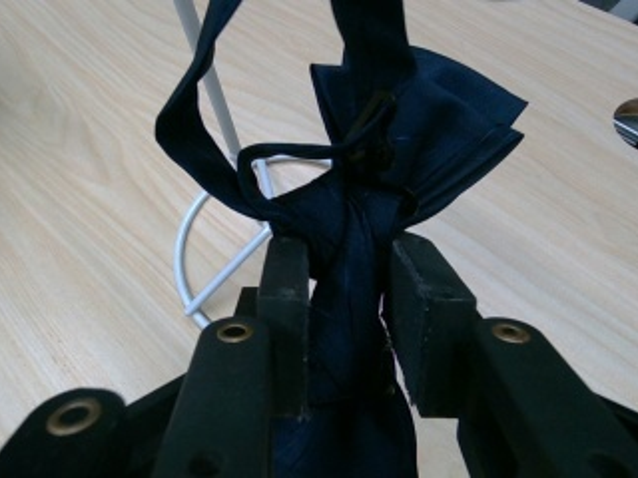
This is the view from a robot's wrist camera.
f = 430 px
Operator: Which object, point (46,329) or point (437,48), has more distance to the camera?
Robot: point (437,48)
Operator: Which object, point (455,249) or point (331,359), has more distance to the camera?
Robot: point (455,249)
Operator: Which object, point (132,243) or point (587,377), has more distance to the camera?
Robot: point (132,243)
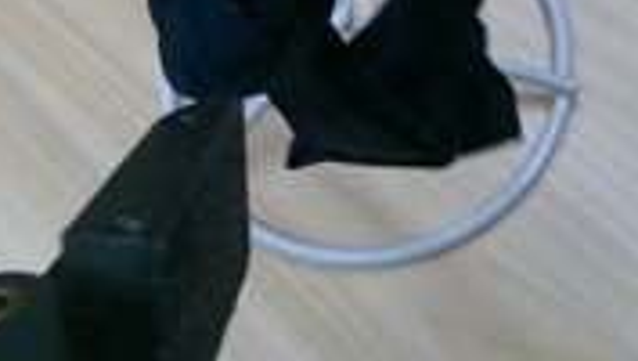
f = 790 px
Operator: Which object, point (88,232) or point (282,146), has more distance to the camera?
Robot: point (282,146)
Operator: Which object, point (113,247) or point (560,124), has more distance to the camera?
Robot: point (560,124)
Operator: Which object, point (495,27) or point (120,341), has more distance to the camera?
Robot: point (495,27)
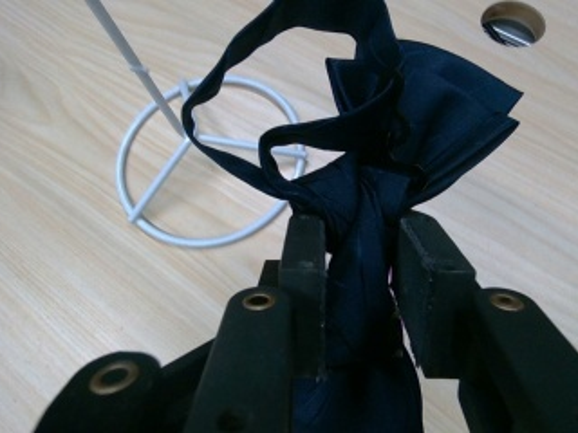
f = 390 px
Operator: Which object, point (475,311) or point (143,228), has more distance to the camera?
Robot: point (143,228)
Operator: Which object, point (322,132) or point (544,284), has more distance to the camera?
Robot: point (544,284)
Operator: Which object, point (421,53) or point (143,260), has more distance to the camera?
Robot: point (143,260)
